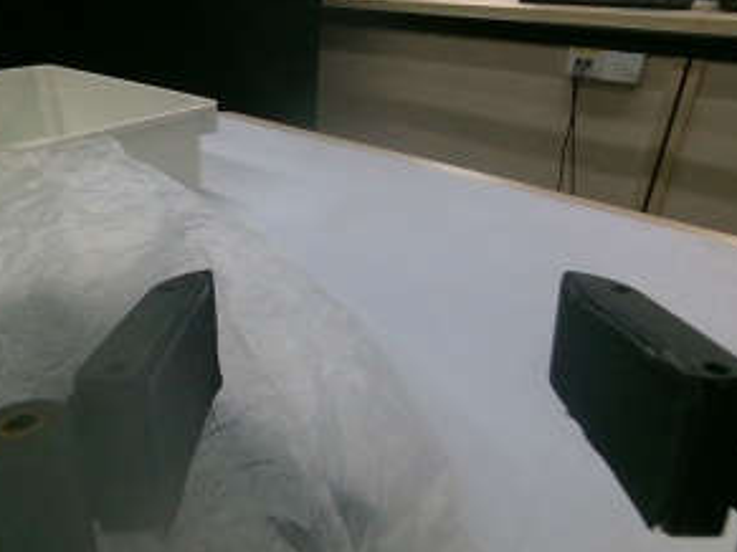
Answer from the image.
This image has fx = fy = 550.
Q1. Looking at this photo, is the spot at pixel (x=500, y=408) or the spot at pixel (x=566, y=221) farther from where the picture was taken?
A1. the spot at pixel (x=566, y=221)

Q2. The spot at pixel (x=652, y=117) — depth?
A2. about 1.37 m

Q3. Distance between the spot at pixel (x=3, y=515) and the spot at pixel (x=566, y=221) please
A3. about 0.44 m

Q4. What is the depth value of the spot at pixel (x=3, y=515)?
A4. about 0.05 m

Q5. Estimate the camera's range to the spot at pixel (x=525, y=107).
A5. about 1.49 m

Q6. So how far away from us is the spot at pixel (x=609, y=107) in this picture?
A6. about 1.40 m

